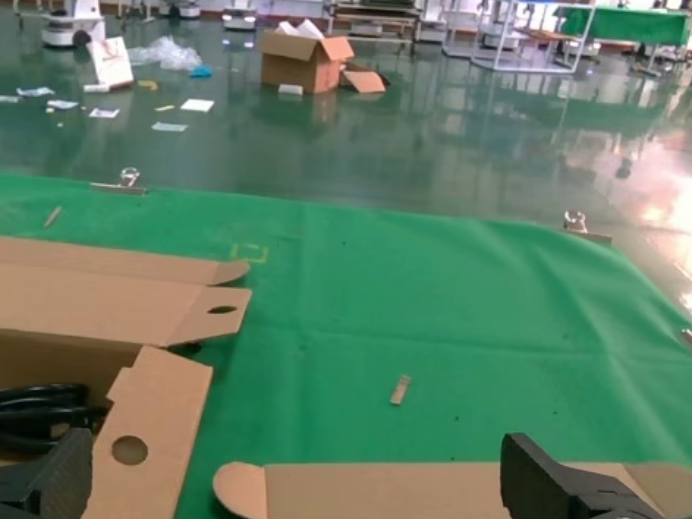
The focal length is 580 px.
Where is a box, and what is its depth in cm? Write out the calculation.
Position in the image: (307, 63)
Endpoints: (263, 59), (339, 66)
Size in pixels = sqrt((339 - 263)**2 + (66 - 59)**2) = 76 px
True size ~ 54.2 cm
Depth = focal length * true size / size in pixels = 580 * 54.2 / 76 = 413.6 cm
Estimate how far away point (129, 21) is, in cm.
574.0
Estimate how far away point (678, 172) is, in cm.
316.9
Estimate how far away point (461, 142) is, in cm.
338.2
